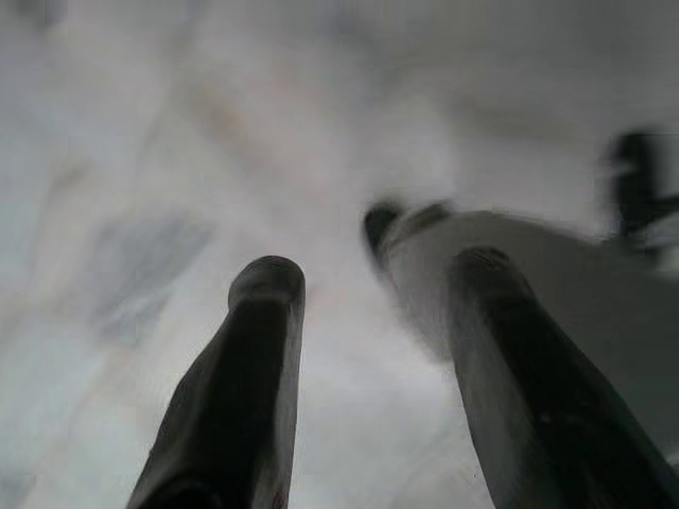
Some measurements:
- depth to the spot at column 175, row 314: 635 millimeters
- can see the pale tiled floor: Y
- the spot at column 314, row 204 distance from viewpoint: 595 millimeters
